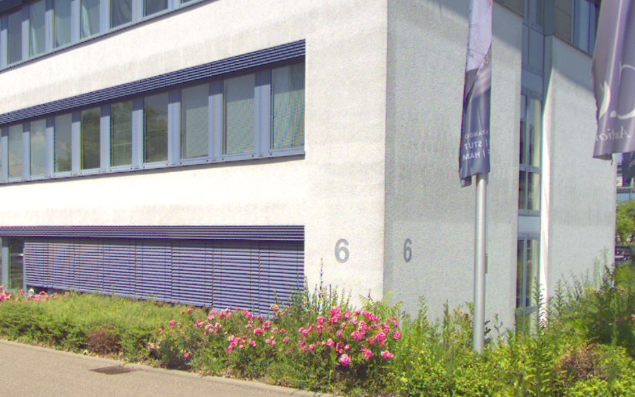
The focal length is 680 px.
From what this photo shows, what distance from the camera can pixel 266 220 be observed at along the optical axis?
507 inches

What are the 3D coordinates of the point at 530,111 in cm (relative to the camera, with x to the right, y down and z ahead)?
(471, -188, 1703)

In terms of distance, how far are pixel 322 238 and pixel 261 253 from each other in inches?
59.6

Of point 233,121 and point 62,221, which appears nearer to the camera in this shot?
point 233,121

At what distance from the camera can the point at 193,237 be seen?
1415cm

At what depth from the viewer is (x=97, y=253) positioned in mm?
16140

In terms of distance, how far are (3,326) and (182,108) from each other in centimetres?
592

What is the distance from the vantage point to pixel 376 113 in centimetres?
1164

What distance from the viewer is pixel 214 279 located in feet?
45.3

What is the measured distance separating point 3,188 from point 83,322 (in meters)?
10.5

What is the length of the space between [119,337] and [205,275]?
14.2ft

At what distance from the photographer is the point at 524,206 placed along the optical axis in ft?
54.7

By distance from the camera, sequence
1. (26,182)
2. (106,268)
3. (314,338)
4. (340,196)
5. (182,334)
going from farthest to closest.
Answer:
(26,182) → (106,268) → (340,196) → (182,334) → (314,338)

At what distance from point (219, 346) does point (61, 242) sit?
9.95 meters

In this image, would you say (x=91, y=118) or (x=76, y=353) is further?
(x=91, y=118)

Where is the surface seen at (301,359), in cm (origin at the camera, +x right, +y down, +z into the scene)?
(-18, 179, 792)

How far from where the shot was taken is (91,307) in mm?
10951

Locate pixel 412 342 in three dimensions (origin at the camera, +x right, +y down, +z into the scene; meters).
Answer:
(1.06, 1.60, 8.07)

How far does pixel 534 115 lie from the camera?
1774 cm

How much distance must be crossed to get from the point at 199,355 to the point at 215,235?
17.7 ft

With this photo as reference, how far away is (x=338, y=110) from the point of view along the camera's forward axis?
39.5ft

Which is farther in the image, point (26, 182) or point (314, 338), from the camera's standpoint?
point (26, 182)

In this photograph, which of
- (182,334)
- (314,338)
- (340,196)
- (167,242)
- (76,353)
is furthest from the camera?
(167,242)
